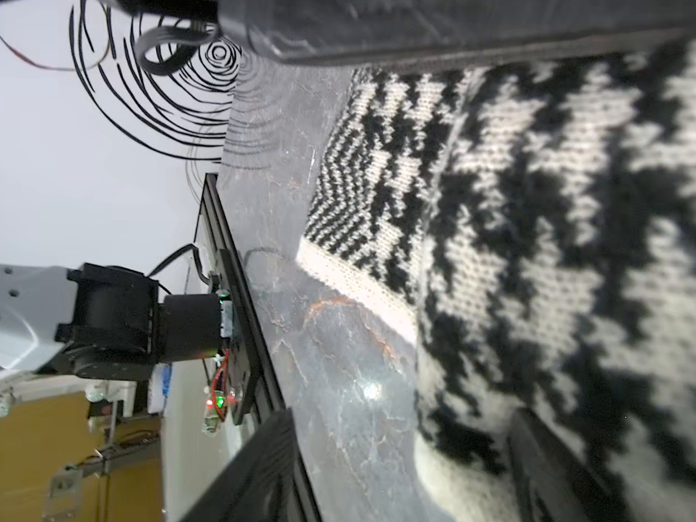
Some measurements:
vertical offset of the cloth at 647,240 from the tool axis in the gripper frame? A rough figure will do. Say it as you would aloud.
up by five centimetres

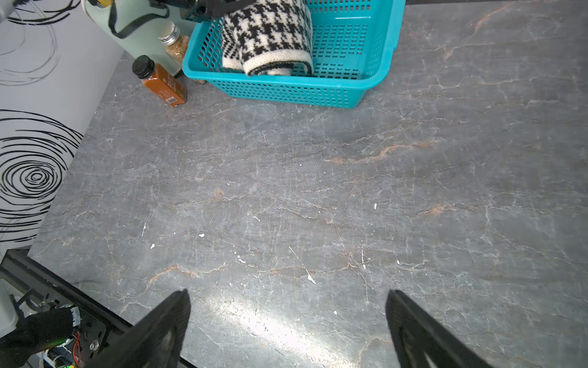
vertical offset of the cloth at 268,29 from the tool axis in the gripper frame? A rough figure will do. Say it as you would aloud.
up by fourteen centimetres

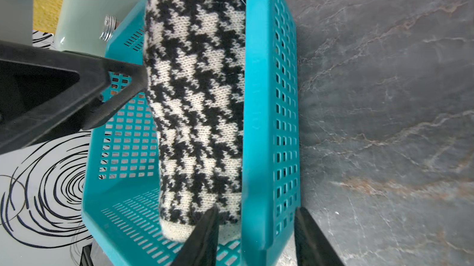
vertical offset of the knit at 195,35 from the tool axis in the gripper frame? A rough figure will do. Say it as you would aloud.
up by six centimetres

